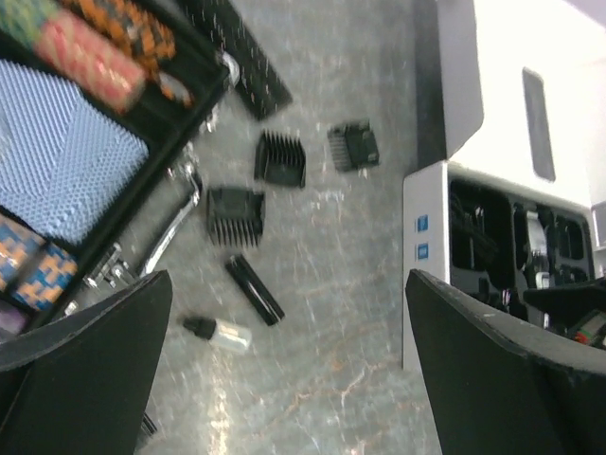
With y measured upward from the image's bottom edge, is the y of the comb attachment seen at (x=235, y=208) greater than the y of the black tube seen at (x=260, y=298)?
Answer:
yes
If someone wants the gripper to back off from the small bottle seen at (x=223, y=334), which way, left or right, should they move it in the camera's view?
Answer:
right
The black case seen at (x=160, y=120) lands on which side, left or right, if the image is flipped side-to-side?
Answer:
right
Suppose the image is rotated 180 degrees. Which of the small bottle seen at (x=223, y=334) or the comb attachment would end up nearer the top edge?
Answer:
the small bottle
